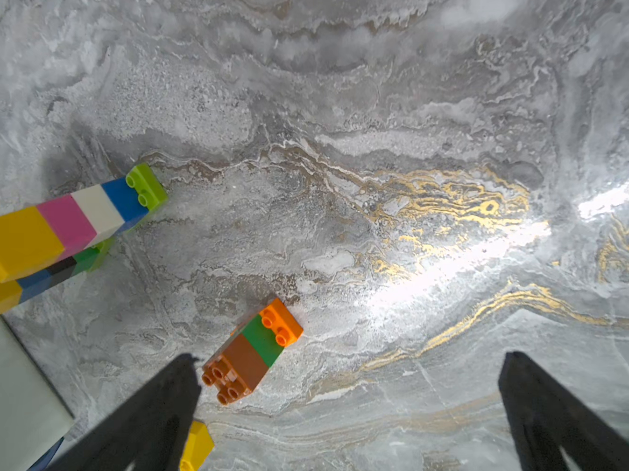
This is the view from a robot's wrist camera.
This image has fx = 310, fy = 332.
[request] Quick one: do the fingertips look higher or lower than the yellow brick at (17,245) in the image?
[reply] lower
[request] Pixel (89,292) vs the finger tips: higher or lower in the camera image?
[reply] higher
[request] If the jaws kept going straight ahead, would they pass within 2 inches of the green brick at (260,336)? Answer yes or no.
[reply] no
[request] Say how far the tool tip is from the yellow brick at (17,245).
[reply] about 9 inches
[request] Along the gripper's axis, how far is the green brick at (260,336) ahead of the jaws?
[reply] about 4 inches
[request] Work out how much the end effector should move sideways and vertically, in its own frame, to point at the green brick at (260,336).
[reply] left 3 inches, down 4 inches
